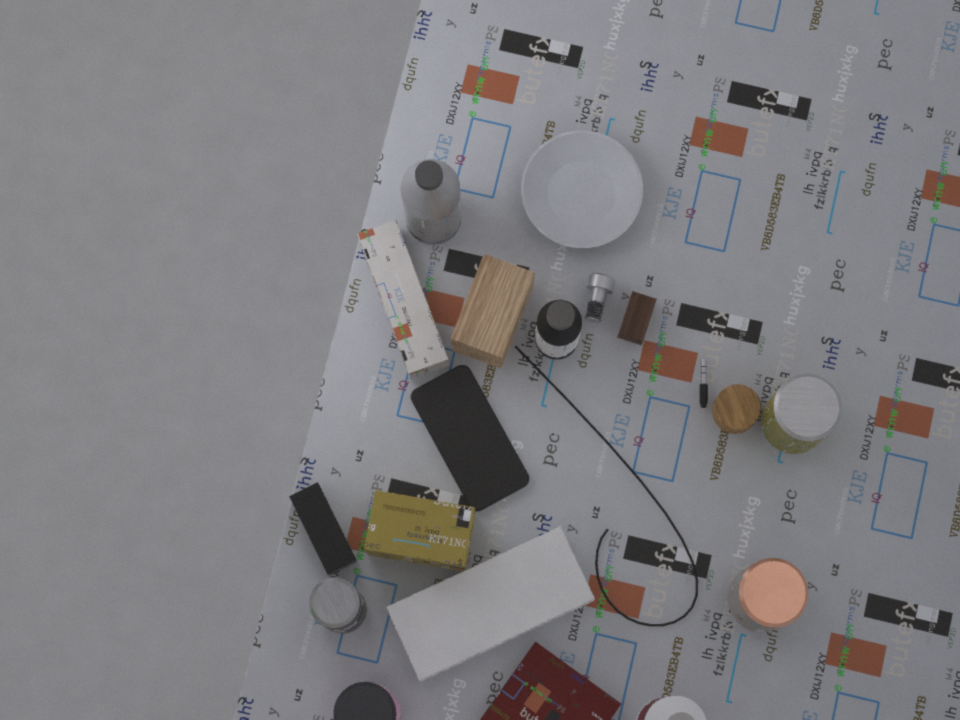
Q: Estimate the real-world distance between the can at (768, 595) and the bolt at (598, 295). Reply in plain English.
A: The real-world distance between the can at (768, 595) and the bolt at (598, 295) is approximately 0.40 m.
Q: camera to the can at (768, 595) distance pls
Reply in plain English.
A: From the lens, the can at (768, 595) is about 2.05 m away.
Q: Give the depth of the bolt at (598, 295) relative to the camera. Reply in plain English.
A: In camera coordinates, the bolt at (598, 295) has a depth of 2.20 m.
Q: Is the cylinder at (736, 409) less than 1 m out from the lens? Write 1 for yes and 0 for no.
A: 0
